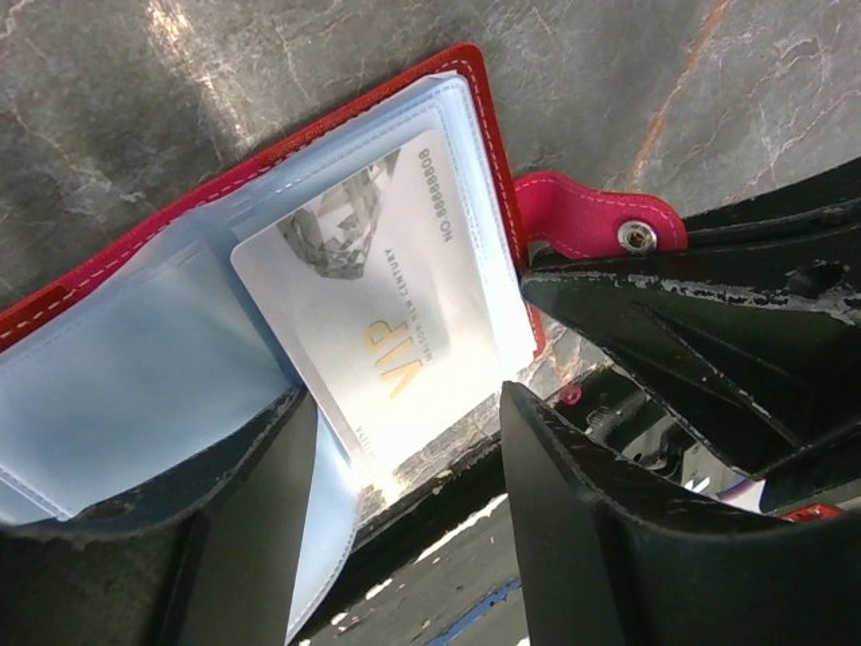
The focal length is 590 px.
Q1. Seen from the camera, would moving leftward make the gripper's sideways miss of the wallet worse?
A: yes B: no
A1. B

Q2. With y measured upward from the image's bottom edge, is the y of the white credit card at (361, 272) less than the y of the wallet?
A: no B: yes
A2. A

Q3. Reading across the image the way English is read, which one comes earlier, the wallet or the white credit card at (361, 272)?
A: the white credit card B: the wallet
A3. B

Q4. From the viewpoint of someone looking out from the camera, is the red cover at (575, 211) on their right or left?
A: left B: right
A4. B

